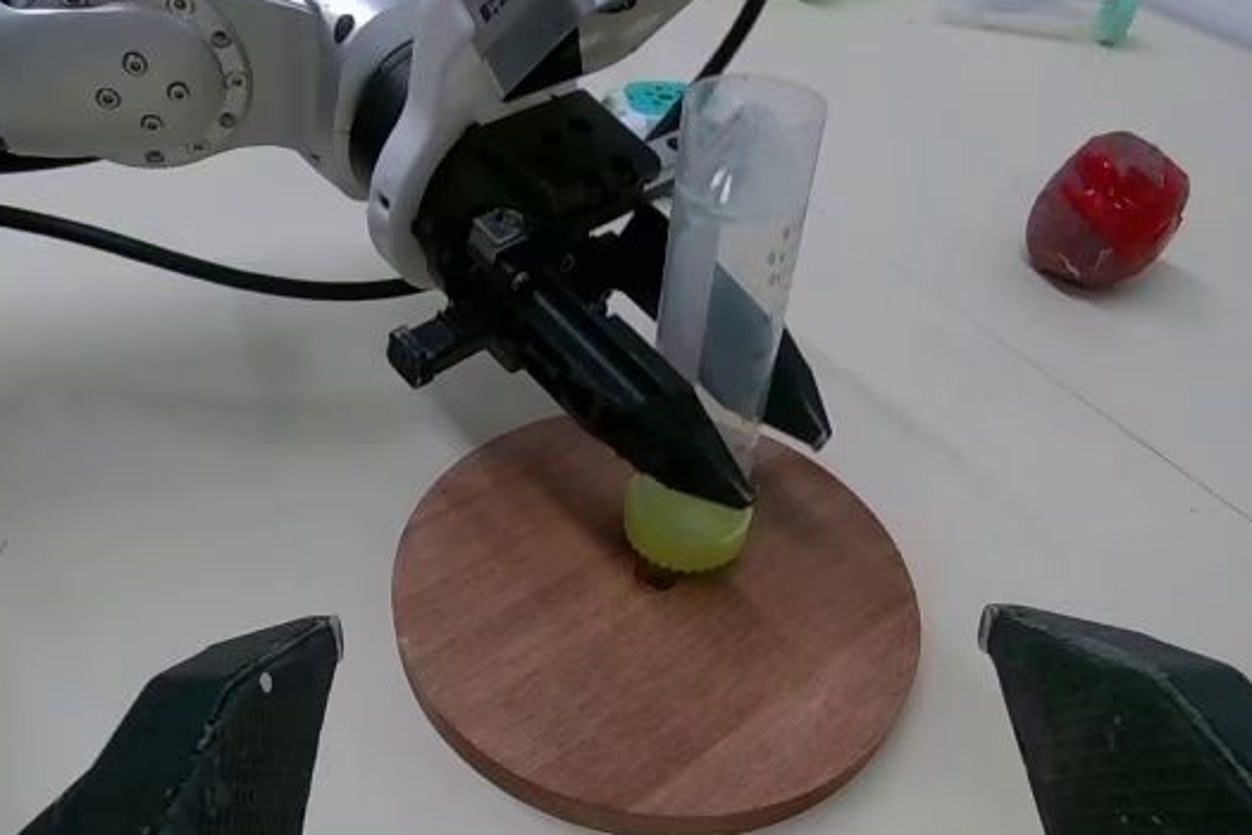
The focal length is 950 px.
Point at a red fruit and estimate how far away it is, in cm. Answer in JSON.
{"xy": [1107, 213], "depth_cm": 35.9}
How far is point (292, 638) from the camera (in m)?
0.087
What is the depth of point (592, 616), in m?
0.241
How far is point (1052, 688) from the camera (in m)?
0.088
